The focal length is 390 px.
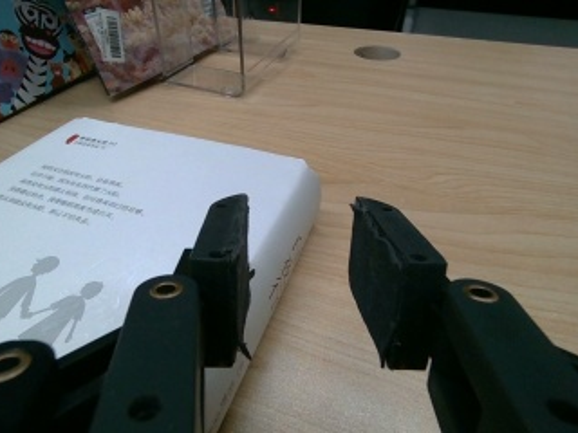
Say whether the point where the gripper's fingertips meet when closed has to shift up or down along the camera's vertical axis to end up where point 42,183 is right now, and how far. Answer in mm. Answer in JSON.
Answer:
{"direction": "up", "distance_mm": 22}

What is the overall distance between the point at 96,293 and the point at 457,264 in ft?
0.53

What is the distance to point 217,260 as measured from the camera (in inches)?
2.89

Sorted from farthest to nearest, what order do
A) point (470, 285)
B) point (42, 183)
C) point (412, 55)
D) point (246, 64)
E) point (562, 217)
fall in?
point (412, 55) → point (246, 64) → point (562, 217) → point (42, 183) → point (470, 285)

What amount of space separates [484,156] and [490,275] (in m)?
0.11

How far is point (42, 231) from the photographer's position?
15.0 centimetres

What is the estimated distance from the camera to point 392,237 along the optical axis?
0.08 meters

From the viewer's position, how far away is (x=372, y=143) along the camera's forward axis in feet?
0.93

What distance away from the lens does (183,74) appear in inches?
14.16

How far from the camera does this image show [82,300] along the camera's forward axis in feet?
0.41

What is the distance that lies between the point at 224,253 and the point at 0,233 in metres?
0.13

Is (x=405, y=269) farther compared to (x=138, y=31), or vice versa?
(x=138, y=31)

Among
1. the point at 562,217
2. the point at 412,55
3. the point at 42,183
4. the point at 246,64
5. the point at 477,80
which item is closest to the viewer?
the point at 42,183

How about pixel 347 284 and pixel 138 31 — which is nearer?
pixel 347 284

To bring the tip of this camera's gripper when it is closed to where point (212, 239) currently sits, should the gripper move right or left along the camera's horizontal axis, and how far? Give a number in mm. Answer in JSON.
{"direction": "left", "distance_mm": 19}

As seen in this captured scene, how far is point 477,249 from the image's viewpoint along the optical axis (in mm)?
202

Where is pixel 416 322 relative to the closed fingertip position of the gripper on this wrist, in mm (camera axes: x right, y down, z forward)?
(22, 14, -36)

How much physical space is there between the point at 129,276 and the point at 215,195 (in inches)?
2.05

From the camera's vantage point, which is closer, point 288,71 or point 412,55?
point 288,71

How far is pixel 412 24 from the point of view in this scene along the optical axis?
1667mm

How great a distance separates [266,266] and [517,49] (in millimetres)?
441

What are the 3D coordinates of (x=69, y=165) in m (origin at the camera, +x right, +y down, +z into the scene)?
(-0.107, -0.025, 0.185)

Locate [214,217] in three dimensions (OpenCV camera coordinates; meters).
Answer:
(-0.018, 0.000, 0.091)

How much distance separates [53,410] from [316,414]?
4.03 inches

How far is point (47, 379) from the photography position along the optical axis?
54mm

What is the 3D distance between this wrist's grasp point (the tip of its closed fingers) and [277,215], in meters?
0.05

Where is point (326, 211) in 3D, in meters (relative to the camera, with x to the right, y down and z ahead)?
(0.020, -0.003, 0.222)
